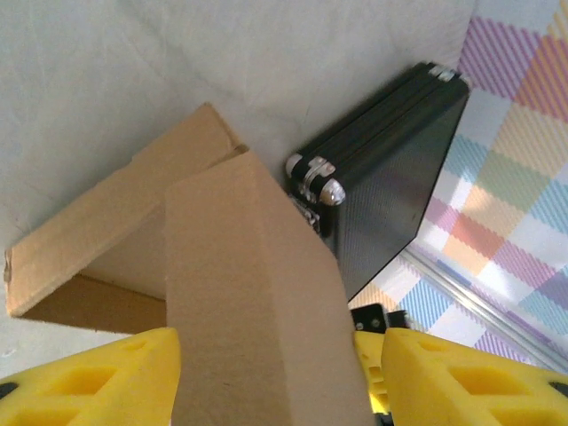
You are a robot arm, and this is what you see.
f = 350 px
[INFO] forward TCP travel left to the black case near (364, 177): 8.3in.
[INFO] the black case near (364, 177) side relative to gripper (left/right): Right.
[INFO] end effector lateral offset to the cardboard near (259, 312): Left: 0.3in.
[INFO] forward reach from the fingertips to the cardboard near (259, 312): 0.7in.
